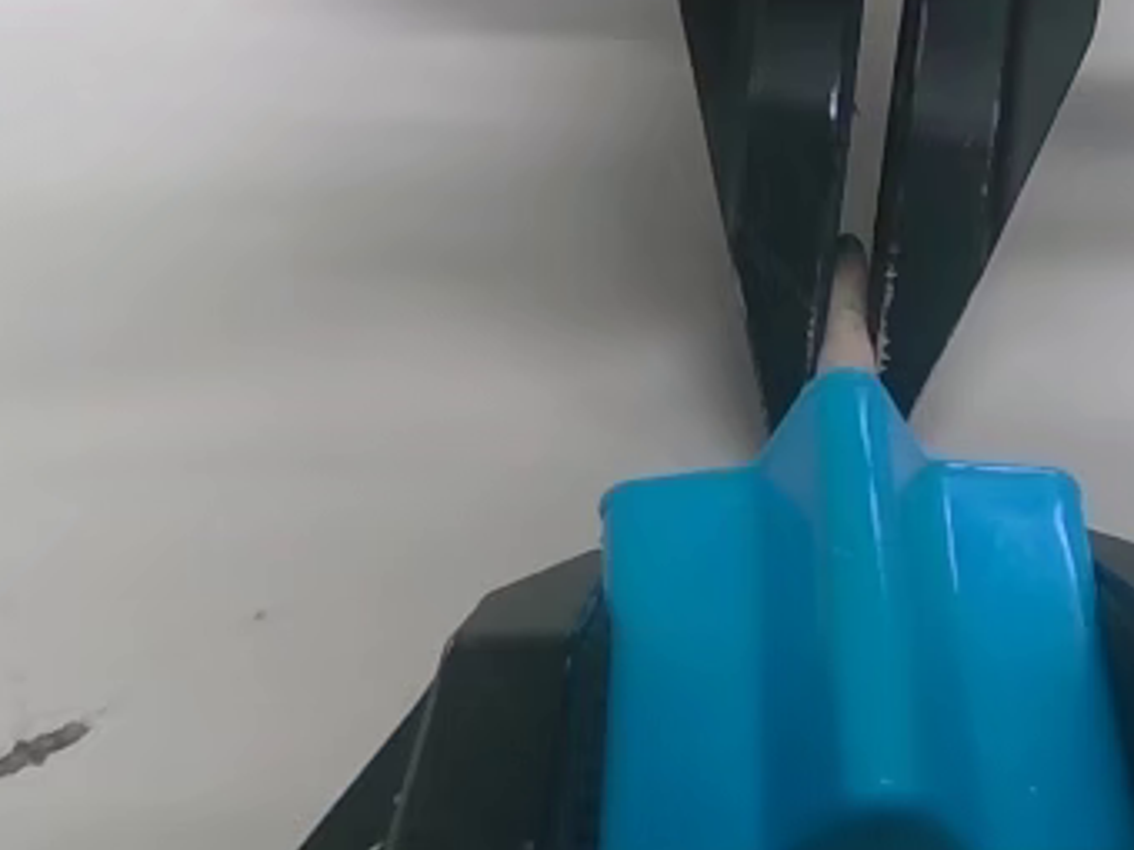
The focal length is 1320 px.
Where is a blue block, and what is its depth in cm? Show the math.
Position in the image: (862, 681)
Edge pixels: (610, 683), (1103, 669)
Span in the image = sqrt((1103 - 610)**2 + (683 - 669)**2) = 493 px
True span ~ 2.9 cm
Distance from the camera = focal length * true span / span in the image = 1320 * 2.9 / 493 = 7.8 cm
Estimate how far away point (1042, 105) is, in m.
0.109
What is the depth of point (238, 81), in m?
0.160
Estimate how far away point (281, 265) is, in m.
0.138
